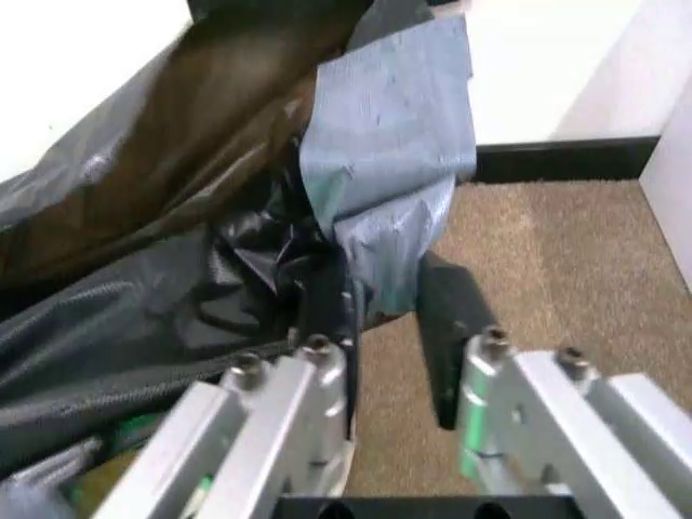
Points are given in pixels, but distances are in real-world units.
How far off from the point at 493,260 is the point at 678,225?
0.728ft

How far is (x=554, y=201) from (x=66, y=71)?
721mm

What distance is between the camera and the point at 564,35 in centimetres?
40.9

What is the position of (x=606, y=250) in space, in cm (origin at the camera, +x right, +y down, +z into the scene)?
(34.8, -1.4, 45.9)

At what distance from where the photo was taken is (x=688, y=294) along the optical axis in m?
0.417

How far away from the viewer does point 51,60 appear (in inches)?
19.32

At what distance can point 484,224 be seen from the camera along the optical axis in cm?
50.4

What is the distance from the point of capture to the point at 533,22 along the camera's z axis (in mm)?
404

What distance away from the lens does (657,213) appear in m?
0.470

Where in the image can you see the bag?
(390, 162)

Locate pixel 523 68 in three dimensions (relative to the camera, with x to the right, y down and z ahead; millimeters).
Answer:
(228, -185, 437)

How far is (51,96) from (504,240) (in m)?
0.690

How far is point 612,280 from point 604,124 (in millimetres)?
163

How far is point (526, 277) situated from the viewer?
1.490 ft

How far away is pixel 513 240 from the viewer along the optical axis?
484 millimetres
